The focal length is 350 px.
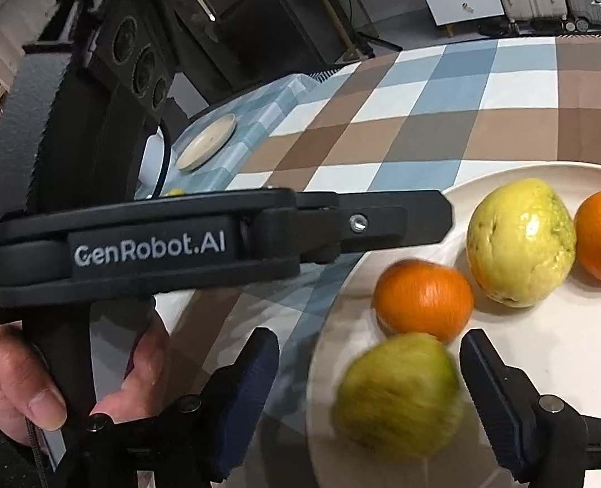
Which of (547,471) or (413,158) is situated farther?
(413,158)

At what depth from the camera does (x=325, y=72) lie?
1975 millimetres

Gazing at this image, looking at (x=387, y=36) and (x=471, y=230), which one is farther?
(x=387, y=36)

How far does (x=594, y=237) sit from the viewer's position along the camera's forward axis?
10.0 cm

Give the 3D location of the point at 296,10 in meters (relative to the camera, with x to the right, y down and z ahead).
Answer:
(-0.091, -1.383, 1.713)

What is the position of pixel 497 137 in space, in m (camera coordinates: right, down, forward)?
(0.138, -0.079, 0.209)

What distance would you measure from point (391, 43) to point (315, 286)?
2033 millimetres

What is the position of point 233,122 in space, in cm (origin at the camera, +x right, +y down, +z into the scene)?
(-18.7, -31.6, 86.0)

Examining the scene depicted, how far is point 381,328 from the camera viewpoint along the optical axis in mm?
159

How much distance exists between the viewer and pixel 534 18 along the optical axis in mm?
1080

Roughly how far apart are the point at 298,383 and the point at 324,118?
29.3cm

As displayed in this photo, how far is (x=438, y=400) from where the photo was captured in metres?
0.103

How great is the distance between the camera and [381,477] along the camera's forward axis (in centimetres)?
11.7

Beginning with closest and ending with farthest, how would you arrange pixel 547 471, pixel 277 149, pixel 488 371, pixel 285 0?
pixel 547 471
pixel 488 371
pixel 277 149
pixel 285 0

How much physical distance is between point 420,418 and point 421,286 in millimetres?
55

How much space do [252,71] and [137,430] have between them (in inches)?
104.13

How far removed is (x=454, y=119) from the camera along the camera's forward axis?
0.816 feet

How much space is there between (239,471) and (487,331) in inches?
6.27

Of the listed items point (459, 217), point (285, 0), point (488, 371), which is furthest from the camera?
point (285, 0)

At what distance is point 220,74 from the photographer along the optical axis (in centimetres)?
252.0

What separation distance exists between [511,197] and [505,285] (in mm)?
36

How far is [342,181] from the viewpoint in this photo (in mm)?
278

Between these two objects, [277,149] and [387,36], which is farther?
[387,36]
